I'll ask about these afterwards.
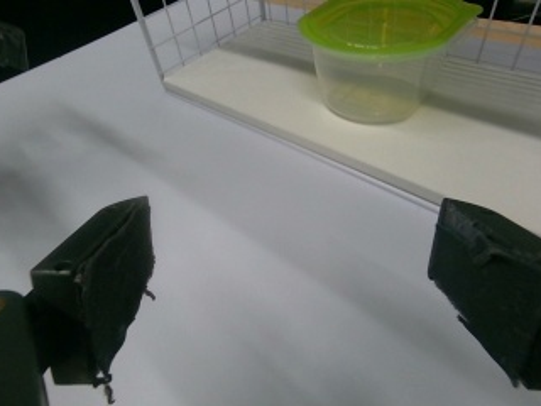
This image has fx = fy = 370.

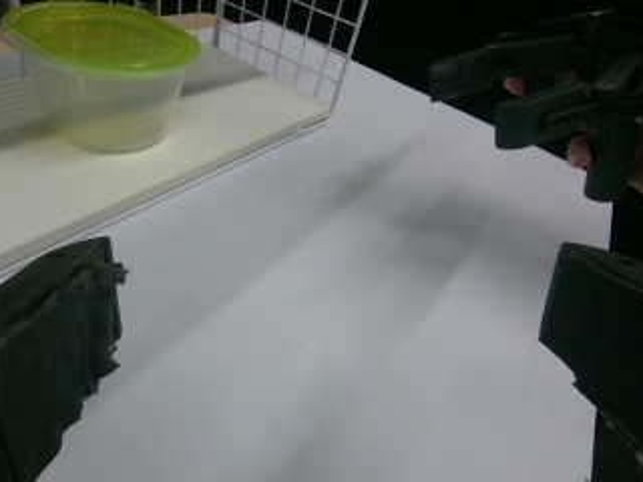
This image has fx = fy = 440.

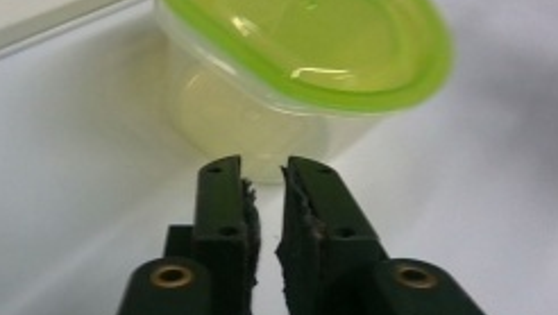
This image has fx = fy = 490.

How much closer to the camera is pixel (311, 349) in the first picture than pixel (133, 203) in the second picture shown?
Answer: 7.1 centimeters
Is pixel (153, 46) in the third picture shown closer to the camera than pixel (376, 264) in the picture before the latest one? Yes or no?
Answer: yes
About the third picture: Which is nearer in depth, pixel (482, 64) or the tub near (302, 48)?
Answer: the tub near (302, 48)
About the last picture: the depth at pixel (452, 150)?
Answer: 25.3 centimeters
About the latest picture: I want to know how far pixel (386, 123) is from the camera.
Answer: 24.7 centimeters
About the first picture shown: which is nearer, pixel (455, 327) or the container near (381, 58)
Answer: pixel (455, 327)
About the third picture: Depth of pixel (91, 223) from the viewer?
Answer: 15.7 centimeters
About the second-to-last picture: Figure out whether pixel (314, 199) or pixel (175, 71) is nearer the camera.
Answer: pixel (175, 71)
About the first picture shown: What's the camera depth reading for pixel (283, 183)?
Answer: 25.8 centimeters
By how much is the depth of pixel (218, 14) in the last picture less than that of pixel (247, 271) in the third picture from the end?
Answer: 5.2 centimeters
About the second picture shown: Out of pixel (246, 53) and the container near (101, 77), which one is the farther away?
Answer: pixel (246, 53)
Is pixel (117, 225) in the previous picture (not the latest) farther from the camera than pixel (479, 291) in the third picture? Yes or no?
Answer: yes
